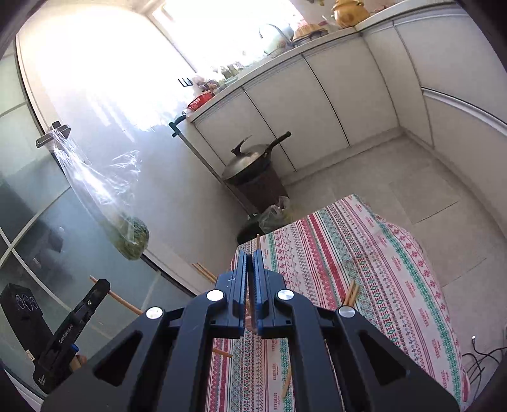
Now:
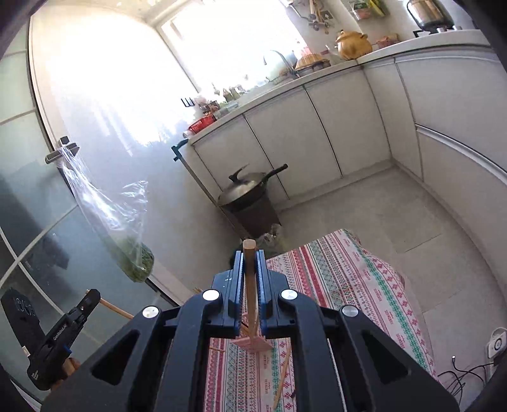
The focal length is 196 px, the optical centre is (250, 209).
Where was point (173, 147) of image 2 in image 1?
[170, 124]
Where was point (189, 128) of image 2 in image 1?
[188, 107]
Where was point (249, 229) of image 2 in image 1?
[255, 202]
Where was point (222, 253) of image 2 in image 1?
[227, 227]
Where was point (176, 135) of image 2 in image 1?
[174, 113]
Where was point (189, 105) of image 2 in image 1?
[187, 84]
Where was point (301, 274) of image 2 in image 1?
[311, 243]
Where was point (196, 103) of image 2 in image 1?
[194, 83]
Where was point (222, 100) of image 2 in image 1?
[221, 78]
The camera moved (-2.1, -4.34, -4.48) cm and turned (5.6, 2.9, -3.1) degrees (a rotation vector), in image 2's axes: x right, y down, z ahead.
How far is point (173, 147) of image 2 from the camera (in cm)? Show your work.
Match in image 1: (170, 124)
Lens distortion: too large to triangulate
Estimated depth ≈ 85.7 cm
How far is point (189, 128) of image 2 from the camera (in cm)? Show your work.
Match in image 1: (188, 107)
Lens distortion: too large to triangulate
Estimated depth ≈ 126.0 cm
